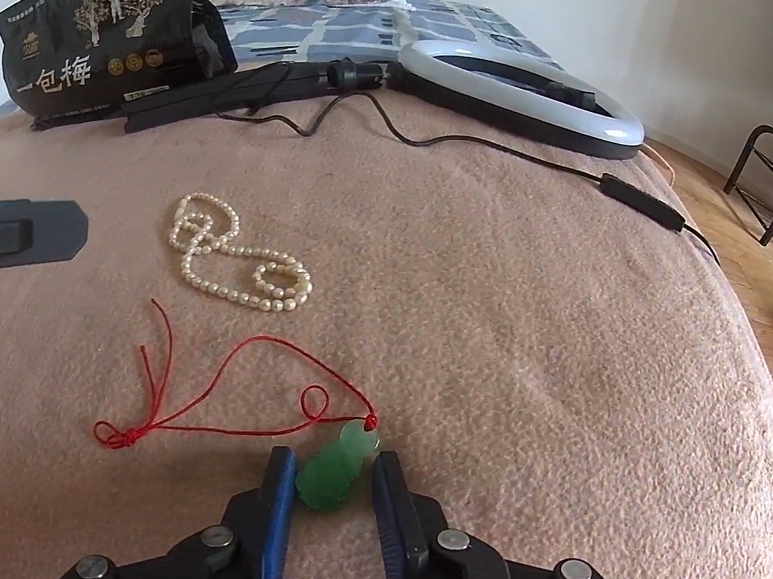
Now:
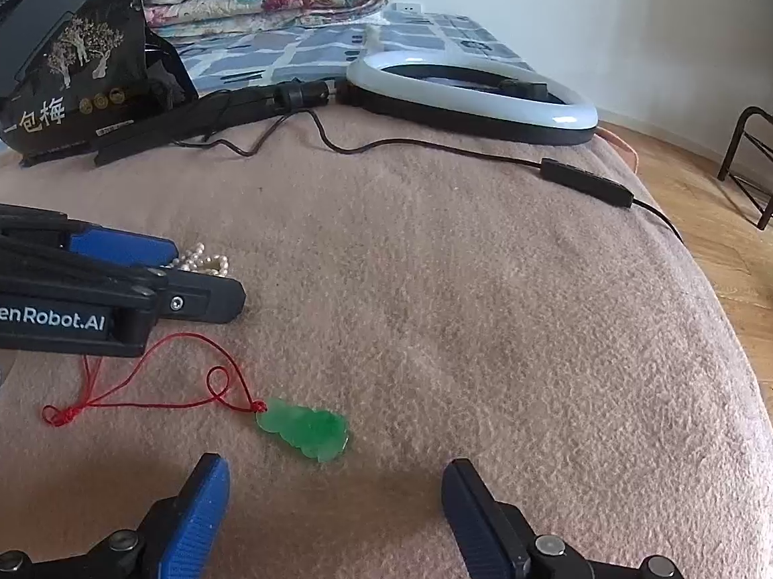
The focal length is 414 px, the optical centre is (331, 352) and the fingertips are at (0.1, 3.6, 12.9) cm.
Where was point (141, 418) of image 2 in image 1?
[234, 447]
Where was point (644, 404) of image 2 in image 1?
[709, 431]
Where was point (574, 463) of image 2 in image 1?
[661, 486]
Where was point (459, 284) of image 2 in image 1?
[555, 303]
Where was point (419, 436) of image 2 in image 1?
[540, 461]
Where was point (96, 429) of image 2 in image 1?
[172, 455]
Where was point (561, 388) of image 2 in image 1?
[649, 415]
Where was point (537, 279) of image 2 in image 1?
[619, 303]
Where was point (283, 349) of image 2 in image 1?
[394, 366]
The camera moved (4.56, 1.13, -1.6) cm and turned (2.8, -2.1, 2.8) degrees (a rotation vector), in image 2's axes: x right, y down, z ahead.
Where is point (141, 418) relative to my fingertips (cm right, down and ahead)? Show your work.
Match in image 1: (234, 447)
Lens distortion: too large to triangulate
Depth ≈ 14.1 cm
Right of the camera ≈ -7.0 cm
Down from the camera ≈ 2.5 cm
Offset = (right, down, depth) - fingertips = (-7.0, 2.5, 14.1) - (0.1, 3.6, 12.9) = (-7.1, -1.1, 1.2) cm
Between the fingers? no
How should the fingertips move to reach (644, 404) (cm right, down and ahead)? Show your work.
Match in image 1: (709, 431)
Lens distortion: too large to triangulate
Depth ≈ 12.9 cm
Right of the camera ≈ 12.5 cm
Down from the camera ≈ 2.1 cm
Offset = (right, down, depth) - fingertips = (12.5, 2.1, 12.9) - (0.1, 3.6, 12.9) = (12.4, -1.5, 0.0) cm
Between the fingers? no
